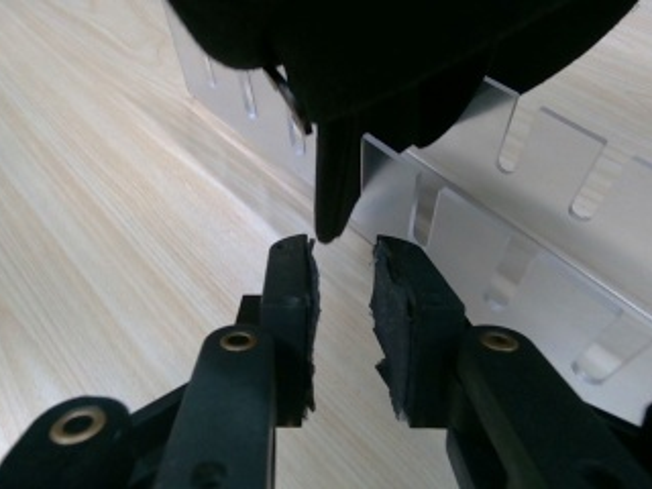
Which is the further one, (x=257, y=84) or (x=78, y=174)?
(x=78, y=174)

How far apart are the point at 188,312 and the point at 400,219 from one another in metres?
0.106

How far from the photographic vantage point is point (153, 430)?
6.5 centimetres

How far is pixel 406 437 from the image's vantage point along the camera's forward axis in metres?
0.178

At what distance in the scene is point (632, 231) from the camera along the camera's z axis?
0.186m

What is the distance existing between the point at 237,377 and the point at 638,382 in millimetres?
142

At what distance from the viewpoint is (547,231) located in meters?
0.219

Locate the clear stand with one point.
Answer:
[567,204]

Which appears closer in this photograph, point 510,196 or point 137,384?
point 137,384

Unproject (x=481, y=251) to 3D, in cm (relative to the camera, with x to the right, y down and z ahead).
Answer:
(5.7, 0.3, 16.5)

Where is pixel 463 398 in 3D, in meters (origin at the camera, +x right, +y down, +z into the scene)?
(0.022, 0.025, 0.073)

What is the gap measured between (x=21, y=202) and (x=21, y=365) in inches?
3.91

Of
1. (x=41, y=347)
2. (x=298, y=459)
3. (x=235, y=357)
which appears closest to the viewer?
(x=235, y=357)

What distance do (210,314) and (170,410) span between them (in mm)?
141

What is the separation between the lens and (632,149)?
0.883ft

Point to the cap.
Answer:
(382, 62)

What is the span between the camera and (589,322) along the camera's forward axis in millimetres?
147

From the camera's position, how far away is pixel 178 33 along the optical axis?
0.248 m

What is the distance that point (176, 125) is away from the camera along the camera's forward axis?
0.276 metres
